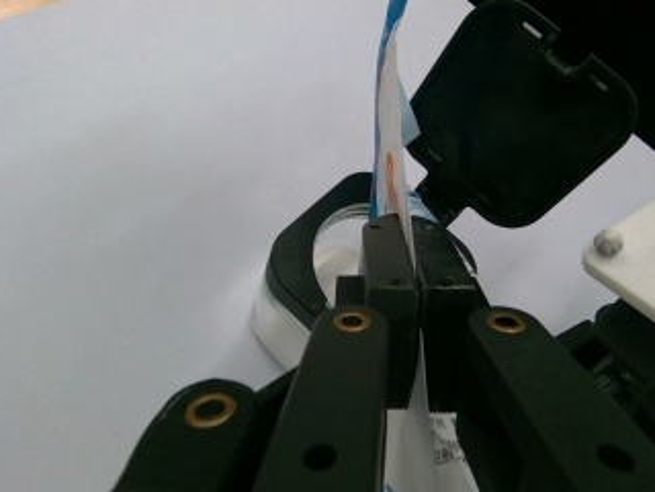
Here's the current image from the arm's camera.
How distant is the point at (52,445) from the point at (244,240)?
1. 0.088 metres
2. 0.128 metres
2
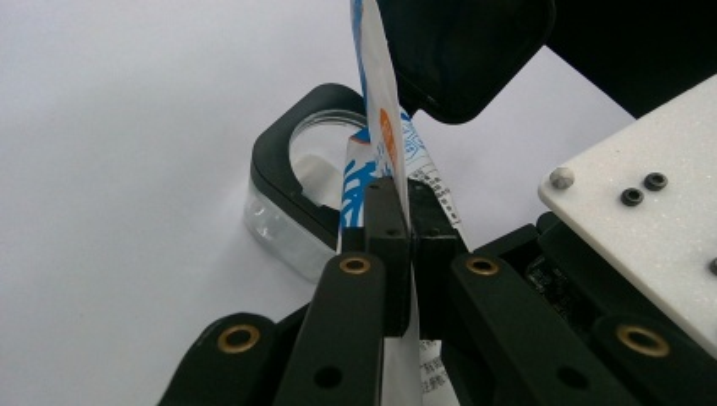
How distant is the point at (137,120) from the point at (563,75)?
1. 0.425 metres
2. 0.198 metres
1
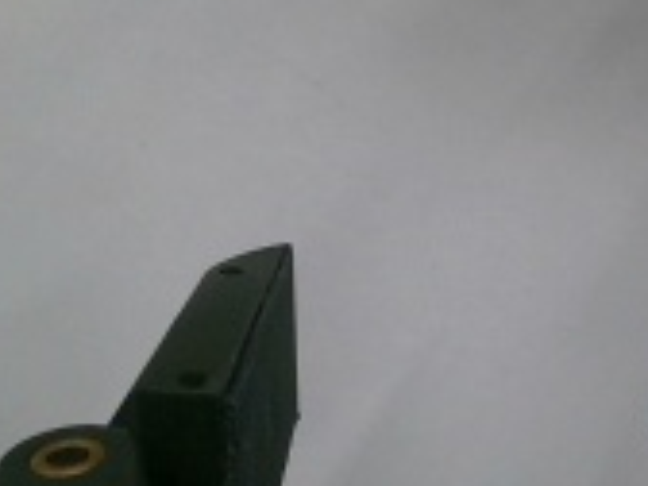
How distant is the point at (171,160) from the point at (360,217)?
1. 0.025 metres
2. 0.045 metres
2
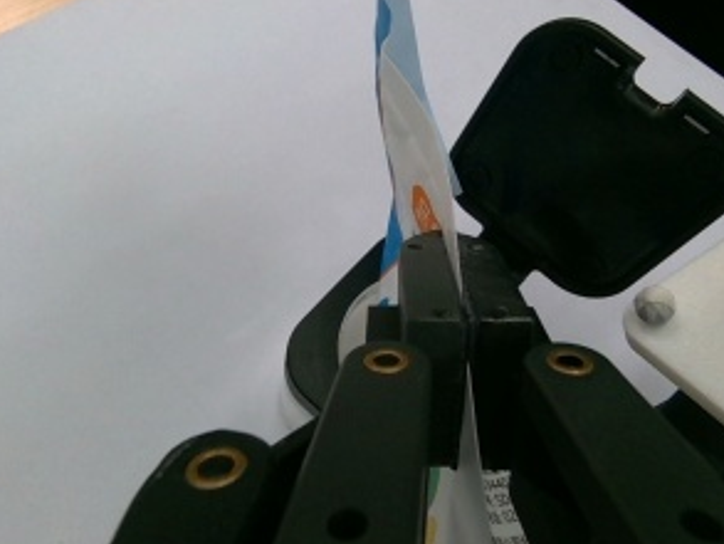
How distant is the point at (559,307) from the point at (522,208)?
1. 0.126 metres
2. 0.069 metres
1
